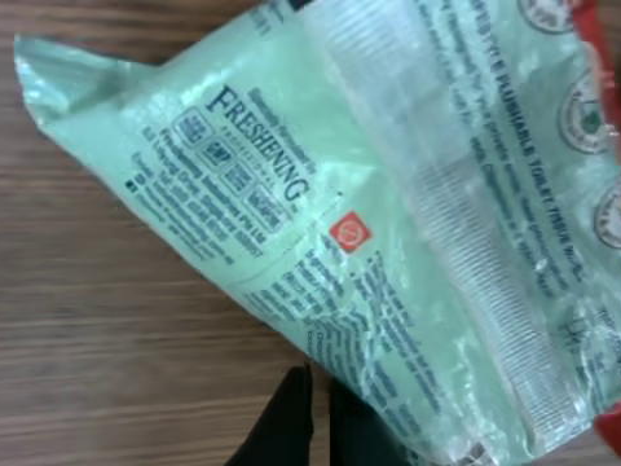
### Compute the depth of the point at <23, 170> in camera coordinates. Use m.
0.084 m.

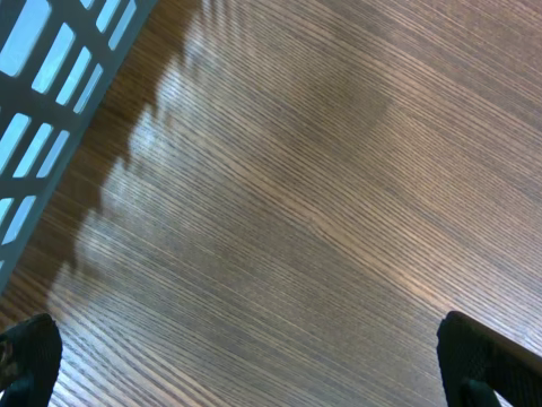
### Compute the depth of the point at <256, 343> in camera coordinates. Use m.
0.235 m.

